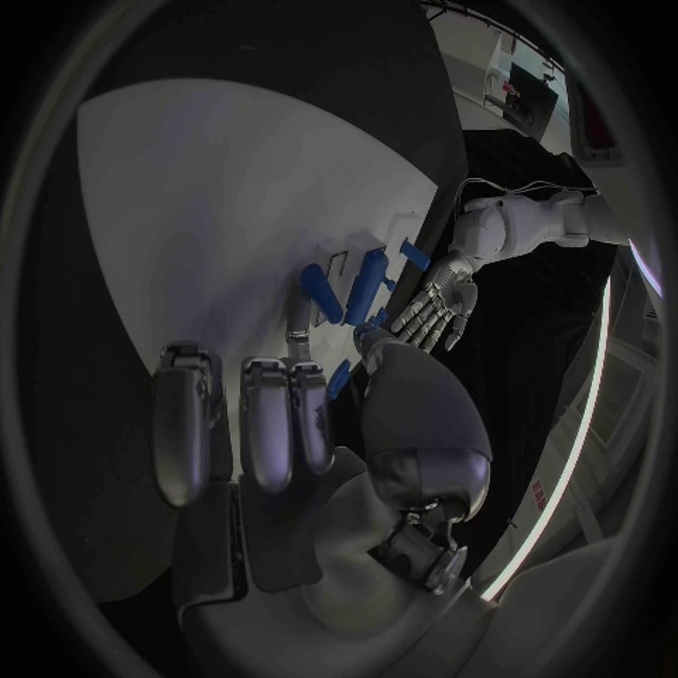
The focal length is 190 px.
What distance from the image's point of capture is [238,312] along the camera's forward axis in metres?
0.098

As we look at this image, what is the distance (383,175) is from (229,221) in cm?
12.8

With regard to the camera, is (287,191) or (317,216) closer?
(287,191)

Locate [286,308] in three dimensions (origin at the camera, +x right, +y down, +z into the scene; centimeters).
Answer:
(-3.4, -1.7, 13.1)

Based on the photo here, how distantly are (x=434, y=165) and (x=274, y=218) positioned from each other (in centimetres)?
25.6

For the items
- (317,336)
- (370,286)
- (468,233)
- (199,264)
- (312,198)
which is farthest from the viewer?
(468,233)

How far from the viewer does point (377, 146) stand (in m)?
0.108

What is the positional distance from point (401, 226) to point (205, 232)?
221 millimetres

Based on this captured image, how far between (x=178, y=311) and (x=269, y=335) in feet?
0.225

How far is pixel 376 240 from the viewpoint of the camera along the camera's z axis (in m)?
0.166

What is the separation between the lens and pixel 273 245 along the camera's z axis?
9.3 cm

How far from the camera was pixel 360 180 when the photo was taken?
0.383ft

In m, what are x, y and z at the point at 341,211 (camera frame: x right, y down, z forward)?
(0.005, -0.071, 0.121)

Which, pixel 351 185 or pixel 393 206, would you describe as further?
pixel 393 206

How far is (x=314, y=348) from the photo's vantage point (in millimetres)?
214

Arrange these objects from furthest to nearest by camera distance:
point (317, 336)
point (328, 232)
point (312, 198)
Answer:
point (317, 336) > point (328, 232) > point (312, 198)

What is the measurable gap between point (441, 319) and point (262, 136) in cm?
37.8

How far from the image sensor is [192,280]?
2.62 inches

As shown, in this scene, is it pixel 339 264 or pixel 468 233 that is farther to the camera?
pixel 468 233

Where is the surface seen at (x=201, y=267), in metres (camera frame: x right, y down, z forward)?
(-0.056, -0.024, 0.067)

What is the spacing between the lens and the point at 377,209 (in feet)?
0.512

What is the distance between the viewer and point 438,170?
0.746 feet

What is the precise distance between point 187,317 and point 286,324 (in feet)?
0.254
